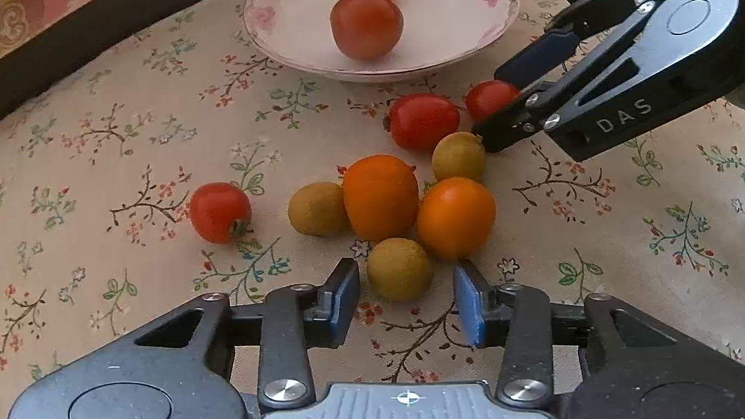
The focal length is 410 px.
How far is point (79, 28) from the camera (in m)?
0.25
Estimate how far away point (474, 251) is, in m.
0.17
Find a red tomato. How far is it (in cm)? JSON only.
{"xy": [219, 204], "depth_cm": 16.6}
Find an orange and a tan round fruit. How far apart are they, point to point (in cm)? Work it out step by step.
Orange: pixel (458, 212), depth ≈ 16.0 cm
Tan round fruit: pixel (398, 264), depth ≈ 15.4 cm
Offset in the image plane ≈ 3.1 cm
Depth offset = 16.0 - 15.4 = 0.6 cm
Straight-line distance = sqrt(offset in the image plane^2 + depth offset^2) = sqrt(3.1^2 + 0.6^2) = 3.2 cm
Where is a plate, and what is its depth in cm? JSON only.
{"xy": [458, 1], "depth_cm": 28.2}
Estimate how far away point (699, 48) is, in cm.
8.9
